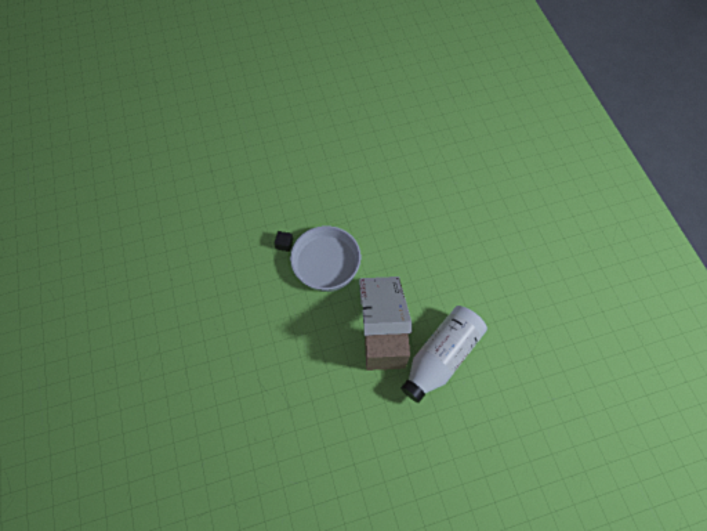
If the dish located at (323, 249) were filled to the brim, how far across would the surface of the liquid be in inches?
4
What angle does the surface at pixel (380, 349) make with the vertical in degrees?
88
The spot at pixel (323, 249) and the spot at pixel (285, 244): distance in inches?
2
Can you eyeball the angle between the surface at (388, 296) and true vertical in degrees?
48
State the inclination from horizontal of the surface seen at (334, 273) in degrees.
0
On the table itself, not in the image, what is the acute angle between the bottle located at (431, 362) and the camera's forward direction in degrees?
40
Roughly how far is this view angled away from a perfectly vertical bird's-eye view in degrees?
24
